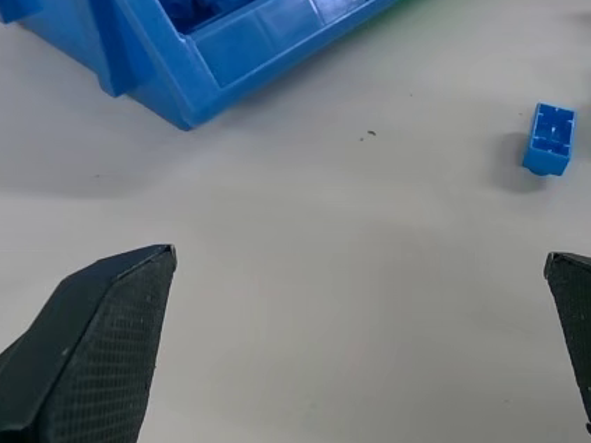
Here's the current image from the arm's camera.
the small blue block seen at (551, 143) breadth ... 0.6 inches.
estimated depth of the small blue block seen at (551, 143) ... 8.1 inches.
